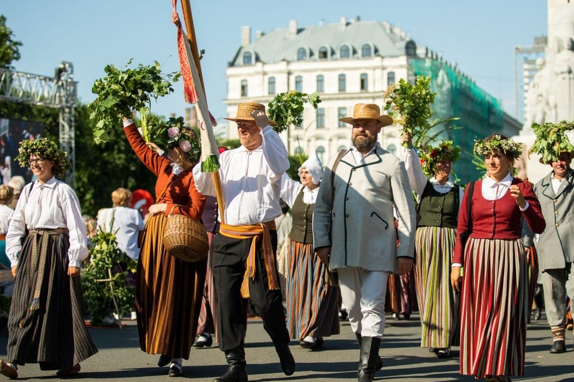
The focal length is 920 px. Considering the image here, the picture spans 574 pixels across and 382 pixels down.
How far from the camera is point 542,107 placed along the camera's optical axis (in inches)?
1174

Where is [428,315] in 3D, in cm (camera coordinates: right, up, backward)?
(144, -126, -935)

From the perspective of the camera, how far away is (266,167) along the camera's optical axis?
25.4 feet

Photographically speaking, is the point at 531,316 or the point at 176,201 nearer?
the point at 176,201

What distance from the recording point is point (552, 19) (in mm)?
30690

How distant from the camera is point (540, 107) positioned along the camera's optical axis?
2989 cm

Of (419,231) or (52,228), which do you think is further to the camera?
(419,231)

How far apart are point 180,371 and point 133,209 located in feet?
24.2

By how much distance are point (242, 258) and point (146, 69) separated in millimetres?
2014

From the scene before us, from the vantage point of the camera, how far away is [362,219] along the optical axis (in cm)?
737

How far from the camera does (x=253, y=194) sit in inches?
304

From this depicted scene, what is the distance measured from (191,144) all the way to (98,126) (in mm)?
846

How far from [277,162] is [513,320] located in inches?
88.7

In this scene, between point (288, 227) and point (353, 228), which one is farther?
point (288, 227)

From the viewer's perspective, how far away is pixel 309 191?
10.7m

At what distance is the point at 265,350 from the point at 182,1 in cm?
406

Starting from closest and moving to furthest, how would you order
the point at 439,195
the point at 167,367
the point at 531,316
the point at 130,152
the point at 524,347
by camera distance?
the point at 524,347 < the point at 167,367 < the point at 439,195 < the point at 531,316 < the point at 130,152

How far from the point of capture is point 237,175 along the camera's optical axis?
25.5ft

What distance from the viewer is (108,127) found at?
8.28 meters

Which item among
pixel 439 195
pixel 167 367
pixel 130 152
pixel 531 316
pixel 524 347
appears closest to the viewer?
pixel 524 347

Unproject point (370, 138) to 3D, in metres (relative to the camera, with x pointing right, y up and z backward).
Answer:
(0.68, 0.43, -7.58)

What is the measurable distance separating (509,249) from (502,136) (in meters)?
1.03

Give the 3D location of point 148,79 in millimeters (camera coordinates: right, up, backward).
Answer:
(-1248, 1000, -8325)
